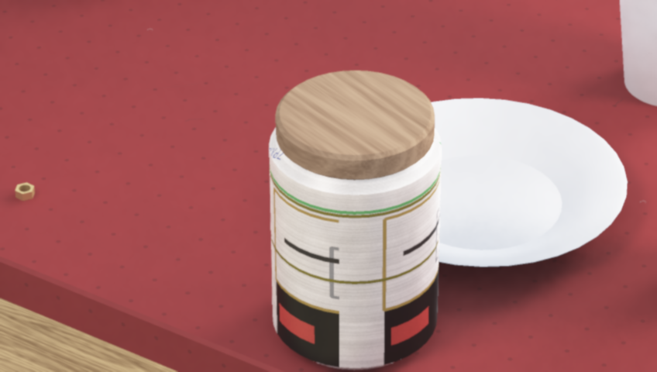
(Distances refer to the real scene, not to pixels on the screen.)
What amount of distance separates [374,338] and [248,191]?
180 mm

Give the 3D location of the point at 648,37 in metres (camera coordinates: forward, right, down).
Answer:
(1.591, 0.185, -0.086)

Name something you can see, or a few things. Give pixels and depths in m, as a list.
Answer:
- jar (355,219): 1.359 m

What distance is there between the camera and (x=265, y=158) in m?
1.578

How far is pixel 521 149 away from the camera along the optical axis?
157.1cm

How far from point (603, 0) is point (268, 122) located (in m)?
0.246

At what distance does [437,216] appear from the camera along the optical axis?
1397mm

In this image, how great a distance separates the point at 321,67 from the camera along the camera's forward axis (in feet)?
5.433

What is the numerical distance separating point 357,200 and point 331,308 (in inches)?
2.73

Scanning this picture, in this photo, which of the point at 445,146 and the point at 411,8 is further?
the point at 411,8

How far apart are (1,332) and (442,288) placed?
1.191m

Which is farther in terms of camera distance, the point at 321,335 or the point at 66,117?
the point at 66,117

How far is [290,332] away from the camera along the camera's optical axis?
4.661 feet

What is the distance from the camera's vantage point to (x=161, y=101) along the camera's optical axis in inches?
64.07

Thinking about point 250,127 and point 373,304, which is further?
point 250,127

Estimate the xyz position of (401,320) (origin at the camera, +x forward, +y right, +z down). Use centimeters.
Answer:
(140.5, 3.7, 6.9)

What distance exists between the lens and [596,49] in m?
1.671

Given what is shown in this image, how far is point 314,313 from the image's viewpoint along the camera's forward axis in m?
1.400
